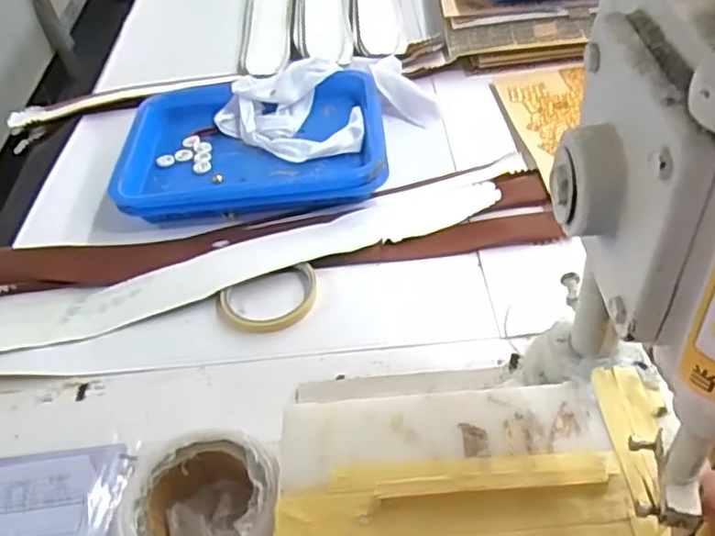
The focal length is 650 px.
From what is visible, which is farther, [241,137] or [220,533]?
[241,137]

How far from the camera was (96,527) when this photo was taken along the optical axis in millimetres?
446

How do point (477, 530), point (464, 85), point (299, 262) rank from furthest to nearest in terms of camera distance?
point (464, 85) > point (299, 262) > point (477, 530)

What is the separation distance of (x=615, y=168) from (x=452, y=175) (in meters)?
0.456

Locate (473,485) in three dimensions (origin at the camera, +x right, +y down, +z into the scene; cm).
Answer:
(6.7, 12.6, 37.7)

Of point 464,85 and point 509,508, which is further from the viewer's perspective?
point 464,85

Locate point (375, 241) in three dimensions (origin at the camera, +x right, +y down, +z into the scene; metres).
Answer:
(0.017, -0.025, 0.614)

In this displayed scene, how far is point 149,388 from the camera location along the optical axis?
527mm

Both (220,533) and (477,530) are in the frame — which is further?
(220,533)

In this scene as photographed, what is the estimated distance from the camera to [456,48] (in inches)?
32.17

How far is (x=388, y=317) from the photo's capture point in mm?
564

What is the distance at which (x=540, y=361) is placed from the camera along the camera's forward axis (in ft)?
1.546

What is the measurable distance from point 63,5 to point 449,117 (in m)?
1.939

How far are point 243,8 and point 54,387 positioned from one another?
0.666 m

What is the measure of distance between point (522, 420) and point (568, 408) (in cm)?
3.1

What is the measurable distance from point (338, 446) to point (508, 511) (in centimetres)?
10.9

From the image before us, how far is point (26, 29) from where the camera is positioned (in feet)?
6.466

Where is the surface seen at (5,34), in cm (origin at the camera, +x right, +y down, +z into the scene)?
(-101.6, -67.4, 188.1)

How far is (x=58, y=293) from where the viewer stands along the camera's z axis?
1.967ft

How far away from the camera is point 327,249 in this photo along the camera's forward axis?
2.010 feet

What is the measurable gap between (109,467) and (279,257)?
0.760ft

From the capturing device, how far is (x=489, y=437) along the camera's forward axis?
406 millimetres

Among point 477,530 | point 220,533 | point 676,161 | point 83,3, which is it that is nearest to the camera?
point 676,161
